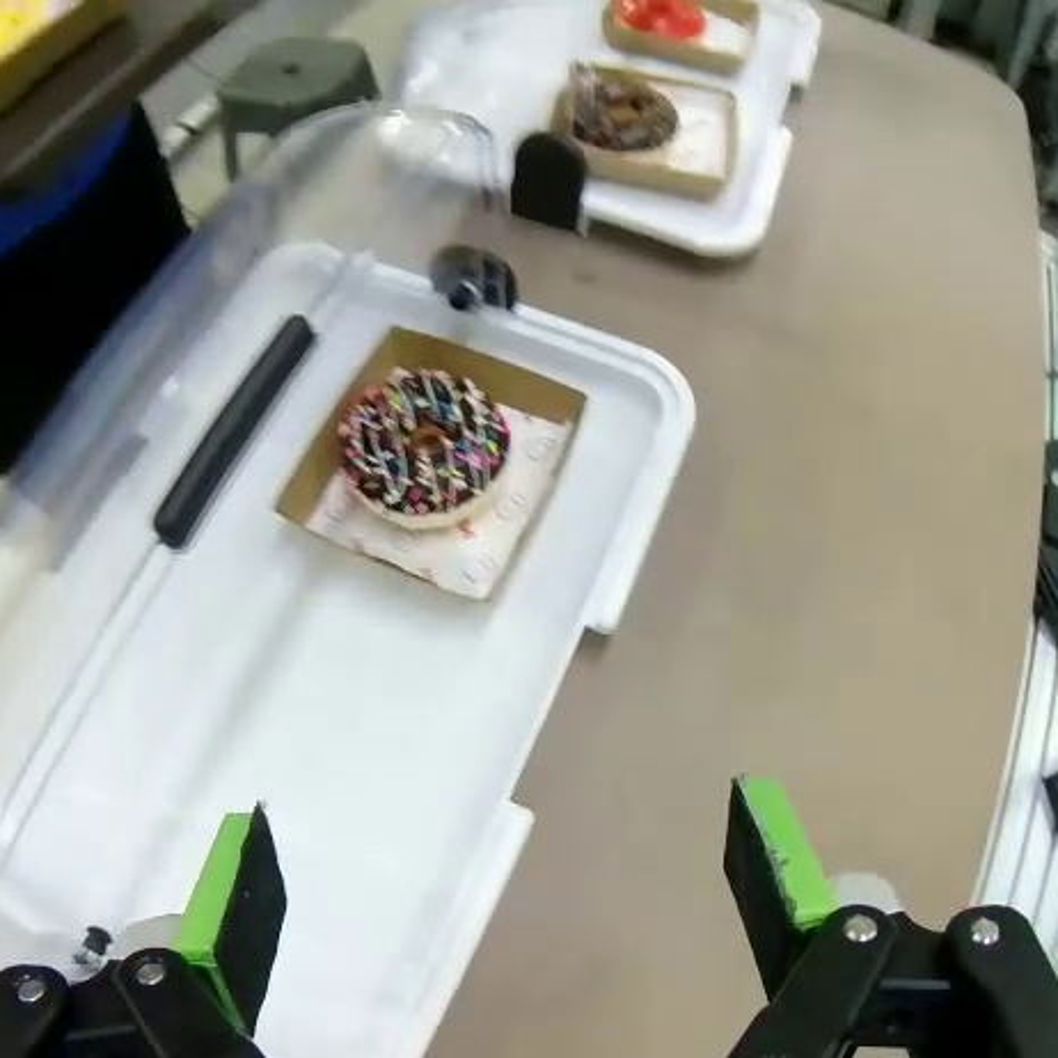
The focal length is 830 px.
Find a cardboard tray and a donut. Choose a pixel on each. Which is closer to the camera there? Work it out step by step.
Cardboard tray: at (653, 170), depth: about 55.6 cm
Donut: at (424, 440), depth: about 44.3 cm
Comparison: 44.3 < 55.6
Closer to the camera: donut
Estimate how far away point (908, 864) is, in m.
0.39
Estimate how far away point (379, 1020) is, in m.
0.35
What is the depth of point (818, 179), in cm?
59.9
